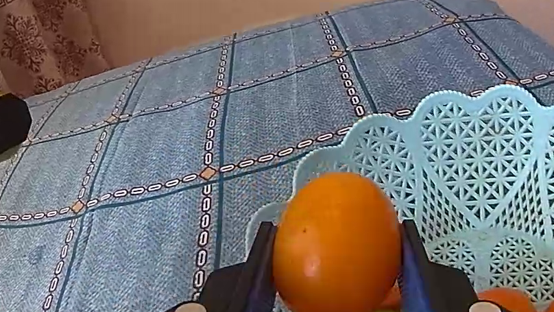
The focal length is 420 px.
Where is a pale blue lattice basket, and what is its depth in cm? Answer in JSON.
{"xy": [541, 200], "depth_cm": 21.1}
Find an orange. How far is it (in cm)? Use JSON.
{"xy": [339, 234], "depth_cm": 9.9}
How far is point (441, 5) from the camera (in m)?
0.483
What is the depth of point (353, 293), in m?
0.096
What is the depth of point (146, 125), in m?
0.390
